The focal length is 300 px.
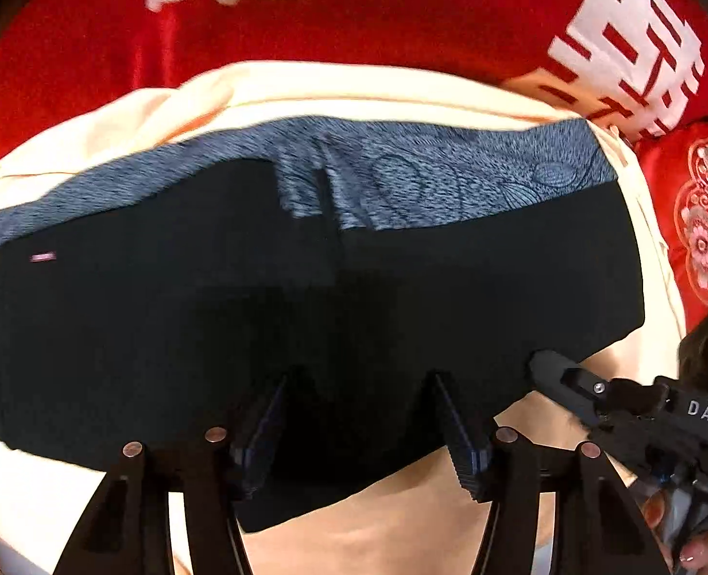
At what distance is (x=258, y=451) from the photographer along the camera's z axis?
0.07 meters

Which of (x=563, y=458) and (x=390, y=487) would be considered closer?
(x=563, y=458)

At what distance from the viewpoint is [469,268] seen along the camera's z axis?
0.15 meters

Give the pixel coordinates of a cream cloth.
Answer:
[358,94]

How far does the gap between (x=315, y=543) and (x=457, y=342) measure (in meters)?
0.14

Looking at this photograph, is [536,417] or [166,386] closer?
[166,386]

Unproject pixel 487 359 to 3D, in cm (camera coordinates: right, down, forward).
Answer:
(6.9, 3.7, 13.9)

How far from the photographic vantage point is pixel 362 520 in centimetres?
12.3

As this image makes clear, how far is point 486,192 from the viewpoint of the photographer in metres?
0.15

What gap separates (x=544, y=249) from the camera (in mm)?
158

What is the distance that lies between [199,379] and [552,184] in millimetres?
241

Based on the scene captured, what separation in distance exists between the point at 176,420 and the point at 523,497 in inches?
5.39

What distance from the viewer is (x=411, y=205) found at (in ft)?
0.48

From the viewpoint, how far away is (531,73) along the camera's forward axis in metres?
0.19

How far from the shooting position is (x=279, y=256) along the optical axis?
0.442 feet

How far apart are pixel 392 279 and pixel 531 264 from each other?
0.292 feet

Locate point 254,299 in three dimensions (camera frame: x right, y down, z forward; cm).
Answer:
(-4.4, 0.5, 12.9)

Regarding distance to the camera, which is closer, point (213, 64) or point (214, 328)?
point (214, 328)

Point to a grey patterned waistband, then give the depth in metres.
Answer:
(455, 180), 0.152 metres
